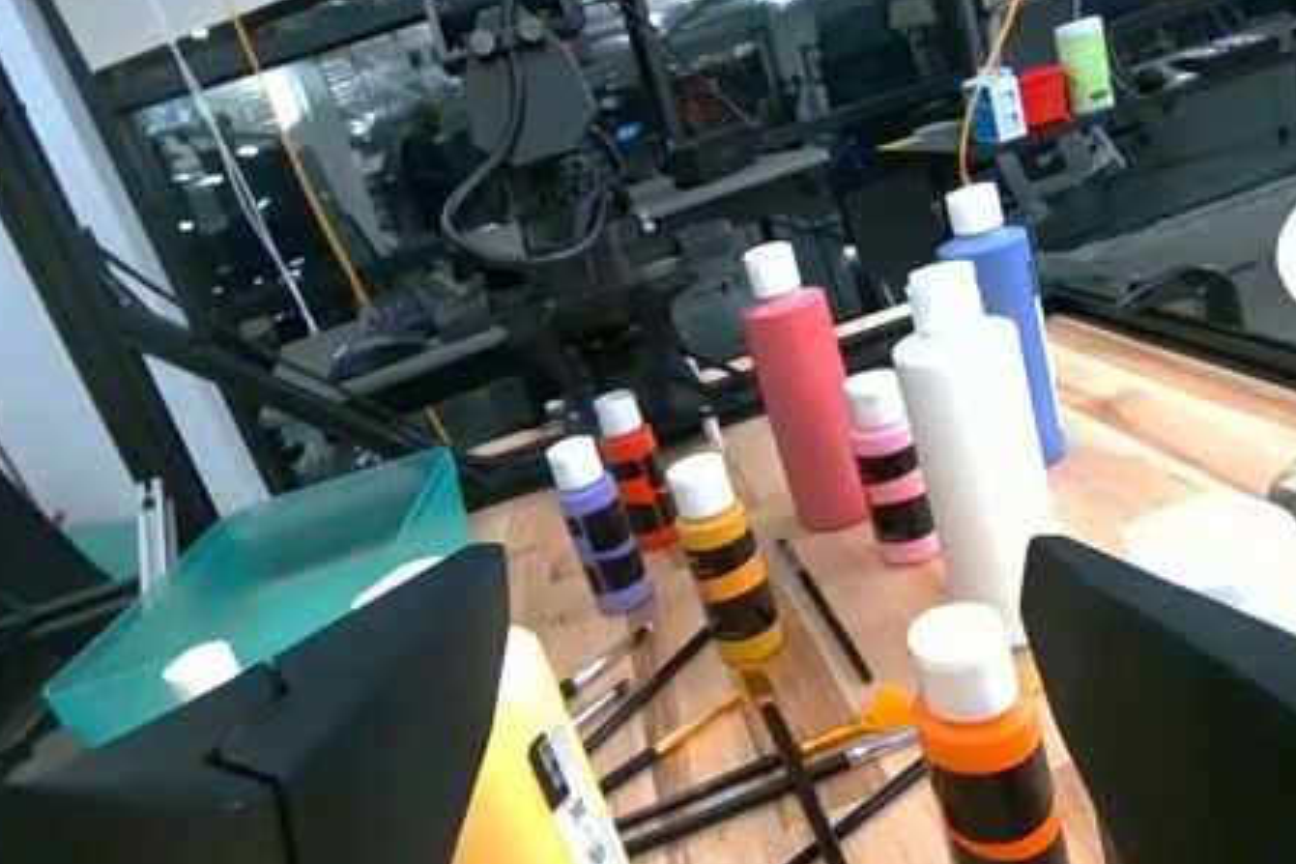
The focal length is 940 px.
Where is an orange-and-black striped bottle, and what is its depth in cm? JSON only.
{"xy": [717, 532], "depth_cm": 41.8}
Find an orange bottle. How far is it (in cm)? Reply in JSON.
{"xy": [975, 705], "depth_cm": 24.7}
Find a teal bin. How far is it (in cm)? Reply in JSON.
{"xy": [265, 581], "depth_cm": 71.0}
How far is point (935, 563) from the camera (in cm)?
48.4
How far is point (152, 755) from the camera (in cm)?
6.0
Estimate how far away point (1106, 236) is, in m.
3.603
